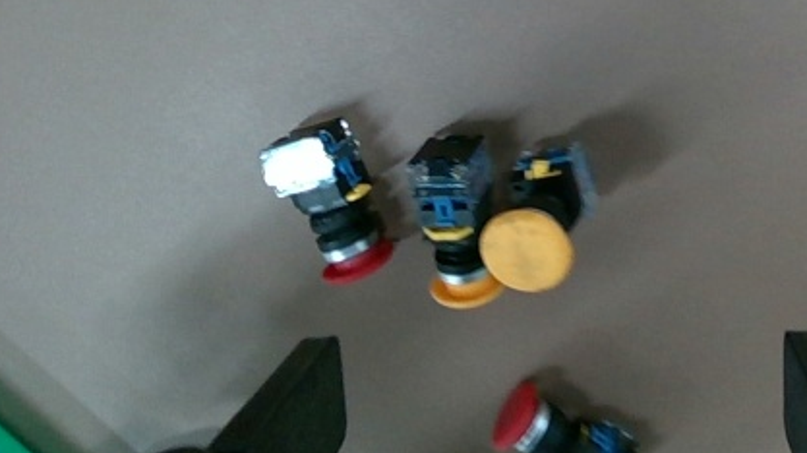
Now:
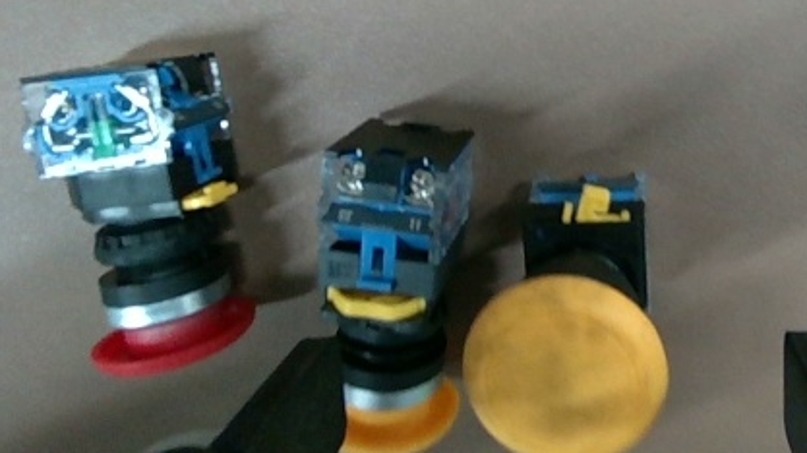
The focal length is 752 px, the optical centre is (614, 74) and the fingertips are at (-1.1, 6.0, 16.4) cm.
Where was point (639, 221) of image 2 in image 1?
[569, 172]
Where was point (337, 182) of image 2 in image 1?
[416, 177]
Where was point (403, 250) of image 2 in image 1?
[455, 205]
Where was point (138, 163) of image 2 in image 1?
[321, 184]
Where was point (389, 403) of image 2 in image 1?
[468, 279]
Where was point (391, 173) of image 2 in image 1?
[440, 169]
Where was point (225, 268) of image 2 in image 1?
[374, 225]
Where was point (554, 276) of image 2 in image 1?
[512, 209]
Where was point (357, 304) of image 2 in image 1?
[439, 234]
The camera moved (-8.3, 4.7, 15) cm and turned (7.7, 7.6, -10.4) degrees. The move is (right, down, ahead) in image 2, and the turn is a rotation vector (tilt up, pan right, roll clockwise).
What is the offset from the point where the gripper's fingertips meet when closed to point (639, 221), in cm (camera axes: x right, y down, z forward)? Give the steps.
Same point in image 1: (569, 172)
Lens distortion: small
Corrected for the turn = (569, 172) rotated by (-7.7, -7.6, 10.4) degrees = (438, 260)
Shift in x = 438 - 639 = -201 px
Pixels from centre = 438 - 614 = -176 px
Depth = (focal length * move right - pixels from centre * move ahead) / shift = (752 * (-8.3) - (-176) * 15) / (-201) = (-6241.6 - (-2640)) / (-201) = -3601.6 / (-201) = 17.9 cm
Right of the camera = (x - centre x) * depth / focal length = (639 - 614) * 17.9 / 752 = 0.6 cm
Down from the camera = (y - centre y) * depth / focal length = (221 - 74) * 17.9 / 752 = 3.5 cm
Offset = (right, down, depth) - fingertips = (0.6, 3.5, 17.9) - (-1.1, 6.0, 16.4) = (1.7, -2.5, 1.5) cm
Between the fingers? no
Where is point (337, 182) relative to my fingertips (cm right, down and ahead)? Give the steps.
Same point in image 1: (416, 177)
Lens distortion: small
Corrected for the turn = (416, 177) rotated by (-7.7, -7.6, 10.4) degrees = (272, 239)
Shift in x = 272 - 337 = -65 px
Pixels from centre = 272 - 614 = -342 px
Depth = (focal length * move right - pixels from centre * move ahead) / shift = (752 * (-8.3) - (-342) * 15) / (-65) = (-6241.6 - (-5130)) / (-65) = -1111.6 / (-65) = 17.1 cm
Right of the camera = (x - centre x) * depth / focal length = (337 - 614) * 17.1 / 752 = -6.3 cm
Down from the camera = (y - centre y) * depth / focal length = (182 - 74) * 17.1 / 752 = 2.5 cm
Offset = (right, down, depth) - fingertips = (-6.3, 2.5, 17.1) - (-1.1, 6.0, 16.4) = (-5.2, -3.5, 0.7) cm
Between the fingers? no
